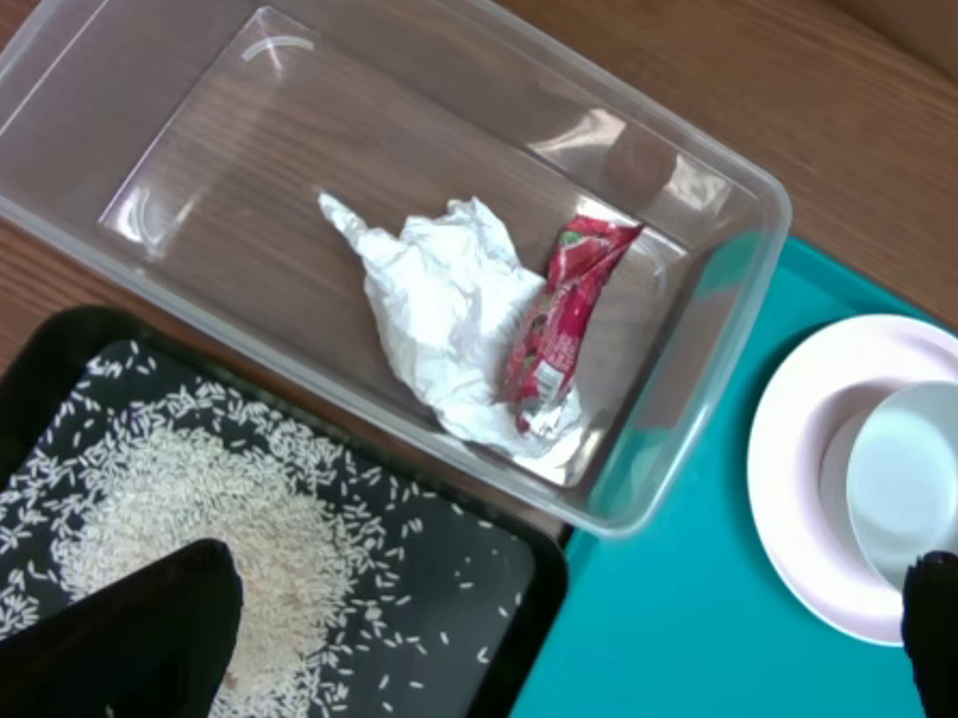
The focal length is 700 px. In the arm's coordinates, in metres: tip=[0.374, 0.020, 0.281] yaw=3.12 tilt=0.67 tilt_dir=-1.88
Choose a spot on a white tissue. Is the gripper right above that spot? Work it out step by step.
White tissue: at (452, 289)
Where the gripper would land: (454, 493)
Offset right in the picture ≈ -0.008 m
Offset up in the picture ≈ 0.101 m
Picture right, in the arm's axes = (cos(yaw), sin(yaw)) = (cos(3.12), sin(3.12)) = (-1.000, 0.022)
Picture up, in the arm's axes = (-sin(yaw), cos(yaw)) = (-0.022, -1.000)
Move = offset right * picture right + offset up * picture up = -0.008 * (-1.000, 0.022) + 0.101 * (-0.022, -1.000) = (0.006, -0.101) m
Goal = tip + move = (0.374, 0.020) + (0.006, -0.101) = (0.380, -0.081) m
Length of the move = sqrt(0.006^2 + (-0.101)^2) = 0.101 m
Lined up (within 0.02 m)? 0.101 >= 0.02, so no
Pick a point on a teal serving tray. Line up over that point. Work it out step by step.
Teal serving tray: at (686, 639)
Where the gripper would land: (454, 493)
Offset right in the picture ≈ 0.130 m
Offset up in the picture ≈ -0.078 m
Picture right, in the arm's axes = (cos(yaw), sin(yaw)) = (cos(3.12), sin(3.12)) = (-1.000, 0.022)
Picture up, in the arm's axes = (-sin(yaw), cos(yaw)) = (-0.022, -1.000)
Move = offset right * picture right + offset up * picture up = 0.130 * (-1.000, 0.022) + (-0.078) * (-0.022, -1.000) = (-0.128, 0.081) m
Goal = tip + move = (0.374, 0.020) + (-0.128, 0.081) = (0.246, 0.101) m
Length of the move = sqrt((-0.128)^2 + 0.081^2) = 0.151 m
Already lined up (within 0.02 m)? 0.151 >= 0.02, so no
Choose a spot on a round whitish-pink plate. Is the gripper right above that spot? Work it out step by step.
Round whitish-pink plate: at (877, 353)
Where the gripper would land: (454, 493)
Offset right in the picture ≈ 0.247 m
Offset up in the picture ≈ 0.083 m
Picture right, in the arm's axes = (cos(yaw), sin(yaw)) = (cos(3.12), sin(3.12)) = (-1.000, 0.022)
Picture up, in the arm's axes = (-sin(yaw), cos(yaw)) = (-0.022, -1.000)
Move = offset right * picture right + offset up * picture up = 0.247 * (-1.000, 0.022) + 0.083 * (-0.022, -1.000) = (-0.249, -0.078) m
Goal = tip + move = (0.374, 0.020) + (-0.249, -0.078) = (0.125, -0.058) m
Length of the move = sqrt((-0.249)^2 + (-0.078)^2) = 0.261 m
Lined up (within 0.02 m)? 0.261 >= 0.02, so no
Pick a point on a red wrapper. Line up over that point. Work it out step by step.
Red wrapper: at (596, 241)
Where the gripper would land: (454, 493)
Offset right in the picture ≈ 0.071 m
Offset up in the picture ≈ 0.139 m
Picture right, in the arm's axes = (cos(yaw), sin(yaw)) = (cos(3.12), sin(3.12)) = (-1.000, 0.022)
Picture up, in the arm's axes = (-sin(yaw), cos(yaw)) = (-0.022, -1.000)
Move = offset right * picture right + offset up * picture up = 0.071 * (-1.000, 0.022) + 0.139 * (-0.022, -1.000) = (-0.074, -0.137) m
Goal = tip + move = (0.374, 0.020) + (-0.074, -0.137) = (0.300, -0.117) m
Length of the move = sqrt((-0.074)^2 + (-0.137)^2) = 0.156 m
Already lined up (within 0.02 m)? 0.156 >= 0.02, so no
